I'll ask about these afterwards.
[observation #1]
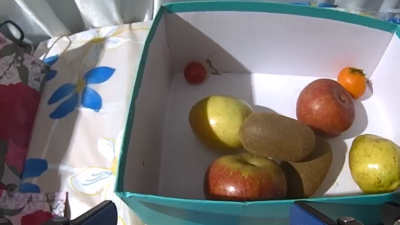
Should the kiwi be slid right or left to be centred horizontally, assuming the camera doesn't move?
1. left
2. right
1
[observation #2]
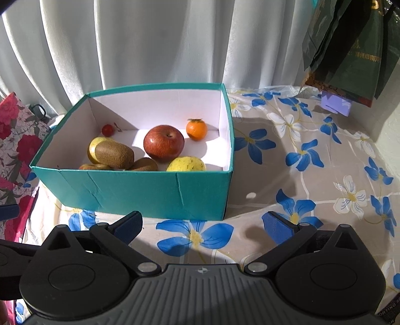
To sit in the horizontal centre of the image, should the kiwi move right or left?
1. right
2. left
1
